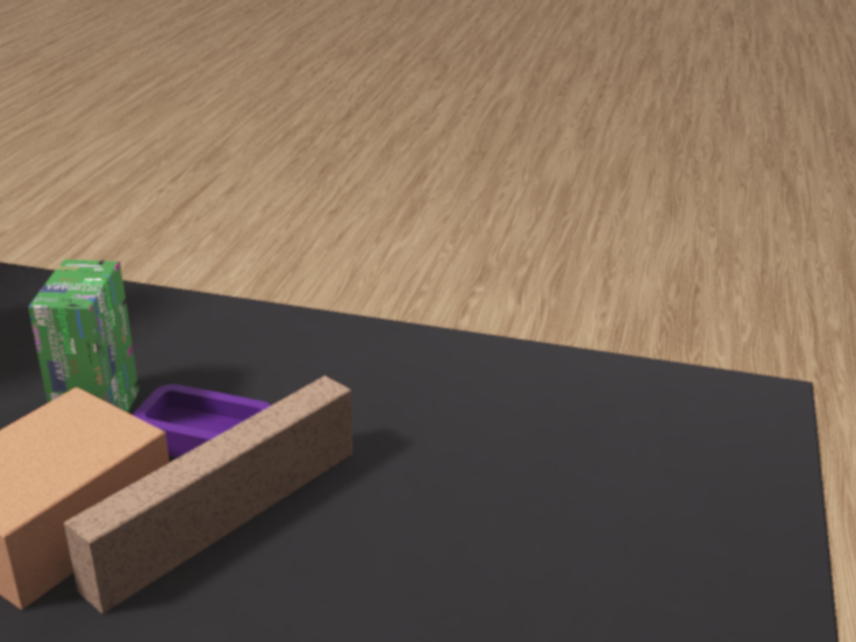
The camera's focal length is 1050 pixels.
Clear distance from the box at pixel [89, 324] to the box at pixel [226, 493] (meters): 0.086
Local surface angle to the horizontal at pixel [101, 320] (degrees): 90
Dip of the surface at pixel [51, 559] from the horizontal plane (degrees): 90
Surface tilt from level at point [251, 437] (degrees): 1
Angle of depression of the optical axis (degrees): 30
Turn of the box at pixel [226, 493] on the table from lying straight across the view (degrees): 49
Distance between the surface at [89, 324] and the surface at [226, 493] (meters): 0.120
